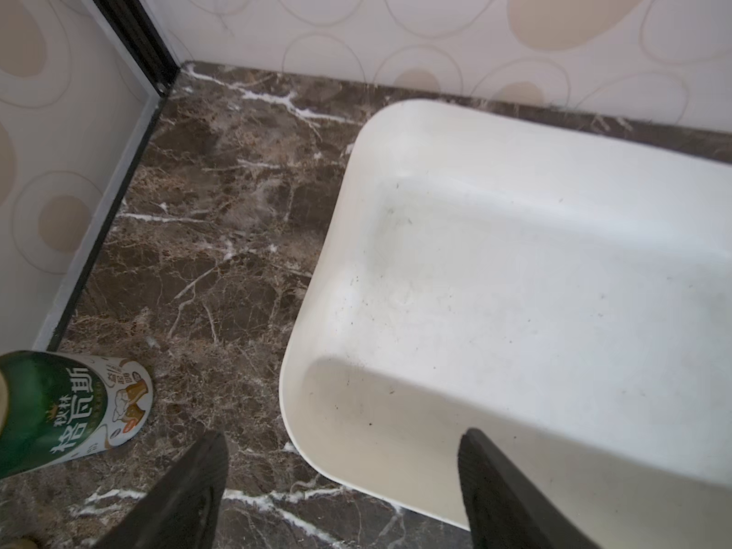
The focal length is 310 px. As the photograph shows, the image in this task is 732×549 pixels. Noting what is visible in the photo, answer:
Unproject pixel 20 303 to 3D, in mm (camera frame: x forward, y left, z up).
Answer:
(276, 342, -27)

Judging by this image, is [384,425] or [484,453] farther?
[384,425]

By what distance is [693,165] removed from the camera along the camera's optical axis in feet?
0.804

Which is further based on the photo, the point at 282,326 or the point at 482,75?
the point at 482,75

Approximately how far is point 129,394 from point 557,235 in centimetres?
38.1

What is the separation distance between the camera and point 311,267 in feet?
0.940

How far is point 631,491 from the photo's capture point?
24.0cm

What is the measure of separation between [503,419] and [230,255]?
0.270m

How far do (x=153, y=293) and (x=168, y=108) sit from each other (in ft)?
0.679

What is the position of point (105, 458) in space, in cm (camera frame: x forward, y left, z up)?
(23.5, 21.4, -14.1)

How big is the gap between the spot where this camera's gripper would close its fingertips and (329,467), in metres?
0.100

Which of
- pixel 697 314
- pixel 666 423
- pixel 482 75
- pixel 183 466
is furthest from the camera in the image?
pixel 482 75

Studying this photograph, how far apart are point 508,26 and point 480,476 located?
35.6 centimetres

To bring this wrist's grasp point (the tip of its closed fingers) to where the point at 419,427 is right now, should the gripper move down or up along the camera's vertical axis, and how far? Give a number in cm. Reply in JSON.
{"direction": "down", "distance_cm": 6.3}

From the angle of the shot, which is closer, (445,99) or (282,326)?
(282,326)

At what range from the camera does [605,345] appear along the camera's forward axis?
271 millimetres

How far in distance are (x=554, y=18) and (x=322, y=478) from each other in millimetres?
417

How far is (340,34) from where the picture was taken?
1.059ft

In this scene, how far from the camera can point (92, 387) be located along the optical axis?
0.609ft

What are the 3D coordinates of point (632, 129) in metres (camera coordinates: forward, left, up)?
(0.337, -0.269, 0.139)

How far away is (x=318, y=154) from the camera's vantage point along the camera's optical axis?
32.1cm

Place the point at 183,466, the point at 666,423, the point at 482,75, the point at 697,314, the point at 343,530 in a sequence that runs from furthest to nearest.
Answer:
the point at 482,75
the point at 697,314
the point at 666,423
the point at 343,530
the point at 183,466

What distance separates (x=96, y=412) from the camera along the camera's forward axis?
0.610ft

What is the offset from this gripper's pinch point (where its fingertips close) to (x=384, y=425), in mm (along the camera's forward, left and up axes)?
(155, -22, -62)

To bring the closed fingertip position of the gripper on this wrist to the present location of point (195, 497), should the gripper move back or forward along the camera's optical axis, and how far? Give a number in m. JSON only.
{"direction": "back", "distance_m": 0.021}

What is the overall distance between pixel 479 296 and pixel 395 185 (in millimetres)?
127

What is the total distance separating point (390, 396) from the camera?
25.5 cm
